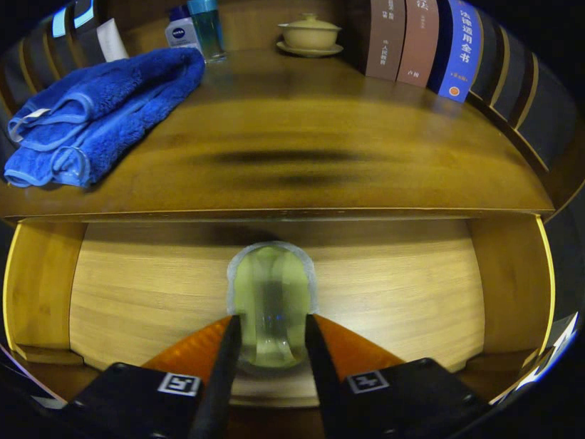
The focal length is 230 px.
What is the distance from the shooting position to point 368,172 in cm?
11.9

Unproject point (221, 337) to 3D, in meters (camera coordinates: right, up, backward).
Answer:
(-0.036, -0.071, -0.103)

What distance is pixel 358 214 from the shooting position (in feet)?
0.36

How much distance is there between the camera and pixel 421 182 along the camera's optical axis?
117 mm

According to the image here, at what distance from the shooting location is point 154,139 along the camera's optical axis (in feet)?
0.45

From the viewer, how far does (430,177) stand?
0.12m

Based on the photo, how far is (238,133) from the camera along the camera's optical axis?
0.14 metres

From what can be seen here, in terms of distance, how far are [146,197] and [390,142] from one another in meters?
0.15

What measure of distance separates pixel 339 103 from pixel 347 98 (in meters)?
0.01

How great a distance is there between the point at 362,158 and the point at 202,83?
0.19 m

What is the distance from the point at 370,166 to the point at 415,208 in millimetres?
36

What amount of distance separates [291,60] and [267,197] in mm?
239

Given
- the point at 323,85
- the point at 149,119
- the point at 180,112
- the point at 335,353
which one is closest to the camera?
the point at 335,353

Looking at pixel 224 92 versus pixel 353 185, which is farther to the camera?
pixel 224 92

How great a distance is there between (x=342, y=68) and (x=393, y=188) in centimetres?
20.3

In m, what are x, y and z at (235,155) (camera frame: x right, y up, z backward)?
(-0.032, 0.042, -0.125)

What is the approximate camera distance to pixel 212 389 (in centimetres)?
5.7

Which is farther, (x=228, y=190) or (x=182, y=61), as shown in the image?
(x=182, y=61)

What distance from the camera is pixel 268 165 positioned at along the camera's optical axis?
12.1cm

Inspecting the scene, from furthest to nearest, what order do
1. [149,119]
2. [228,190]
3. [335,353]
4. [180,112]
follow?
[180,112] → [149,119] → [228,190] → [335,353]

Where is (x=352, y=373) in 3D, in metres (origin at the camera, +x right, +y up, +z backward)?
(0.024, -0.066, -0.068)

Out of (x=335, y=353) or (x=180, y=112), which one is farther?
(x=180, y=112)

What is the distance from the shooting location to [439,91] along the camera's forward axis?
184 mm
